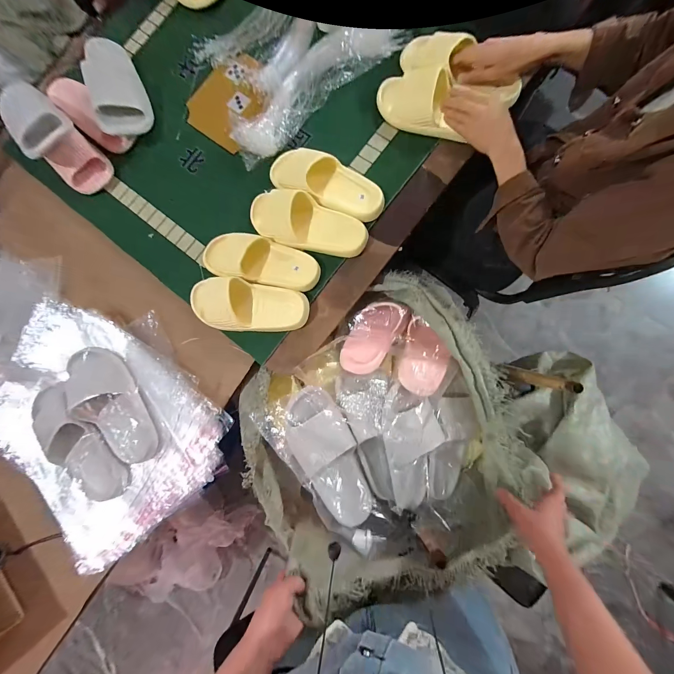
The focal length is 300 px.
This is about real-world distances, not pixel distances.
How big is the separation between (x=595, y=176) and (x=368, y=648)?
0.688 metres

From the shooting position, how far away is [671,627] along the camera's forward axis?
3.364 feet

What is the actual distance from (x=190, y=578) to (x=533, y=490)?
1281 millimetres

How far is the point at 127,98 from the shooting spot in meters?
0.655

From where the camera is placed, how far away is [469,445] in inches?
25.46

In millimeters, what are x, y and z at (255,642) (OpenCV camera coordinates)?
(-102, 385, 374)

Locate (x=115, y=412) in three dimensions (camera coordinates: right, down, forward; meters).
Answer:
(-0.422, 0.144, 0.569)

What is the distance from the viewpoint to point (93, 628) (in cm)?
128.2

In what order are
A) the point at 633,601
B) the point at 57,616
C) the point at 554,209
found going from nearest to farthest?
1. the point at 554,209
2. the point at 57,616
3. the point at 633,601

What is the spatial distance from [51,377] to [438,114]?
925 millimetres

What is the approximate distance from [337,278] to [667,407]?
1407 mm

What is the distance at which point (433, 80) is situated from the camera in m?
0.568

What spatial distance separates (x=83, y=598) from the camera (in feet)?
1.957

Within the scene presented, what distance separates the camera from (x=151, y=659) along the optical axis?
4.078 feet

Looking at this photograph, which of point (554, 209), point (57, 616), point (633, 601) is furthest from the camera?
point (633, 601)

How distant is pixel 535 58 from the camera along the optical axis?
54.5 centimetres

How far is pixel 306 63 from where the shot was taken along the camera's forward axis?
2.118 ft

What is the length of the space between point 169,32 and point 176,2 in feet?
0.254

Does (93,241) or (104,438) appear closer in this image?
(104,438)

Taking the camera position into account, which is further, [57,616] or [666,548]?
[666,548]

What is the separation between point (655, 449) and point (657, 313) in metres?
0.523

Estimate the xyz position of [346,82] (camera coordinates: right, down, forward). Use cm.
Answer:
(2.1, -55.3, 64.6)

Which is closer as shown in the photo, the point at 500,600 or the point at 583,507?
the point at 583,507
